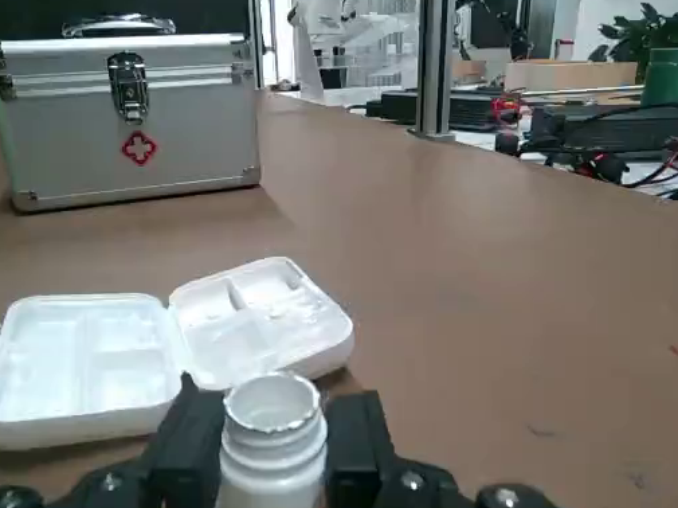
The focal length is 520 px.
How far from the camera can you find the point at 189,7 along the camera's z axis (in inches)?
64.56

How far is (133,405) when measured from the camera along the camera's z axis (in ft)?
0.65

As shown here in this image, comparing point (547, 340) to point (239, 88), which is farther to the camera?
point (239, 88)

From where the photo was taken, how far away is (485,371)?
0.25 meters

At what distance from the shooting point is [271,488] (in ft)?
0.39

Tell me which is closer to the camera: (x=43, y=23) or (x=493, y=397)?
(x=493, y=397)

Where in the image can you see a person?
[321, 0]

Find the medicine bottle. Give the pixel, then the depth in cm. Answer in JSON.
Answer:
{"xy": [270, 465], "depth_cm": 11.8}

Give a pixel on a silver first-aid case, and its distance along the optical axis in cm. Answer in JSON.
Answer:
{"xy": [121, 114], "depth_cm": 48.7}

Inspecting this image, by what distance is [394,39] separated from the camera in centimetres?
145.4

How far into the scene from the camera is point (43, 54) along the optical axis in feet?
1.47

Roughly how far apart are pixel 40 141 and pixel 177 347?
340 mm

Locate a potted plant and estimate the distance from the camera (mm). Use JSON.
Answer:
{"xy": [663, 54], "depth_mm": 856}

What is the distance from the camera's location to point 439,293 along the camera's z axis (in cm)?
32.4

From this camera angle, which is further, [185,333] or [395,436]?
[185,333]

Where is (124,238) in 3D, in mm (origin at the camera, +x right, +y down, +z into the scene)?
(-180, -13, 427)

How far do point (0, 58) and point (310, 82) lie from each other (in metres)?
1.16

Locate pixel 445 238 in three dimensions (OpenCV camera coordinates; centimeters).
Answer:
(8.3, -1.2, 41.3)

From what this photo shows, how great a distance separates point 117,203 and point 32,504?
1.578ft

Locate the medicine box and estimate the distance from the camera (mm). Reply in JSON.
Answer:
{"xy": [161, 350], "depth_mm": 242}

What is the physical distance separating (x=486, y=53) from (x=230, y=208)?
17.532ft

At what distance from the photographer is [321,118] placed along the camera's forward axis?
1.08 m
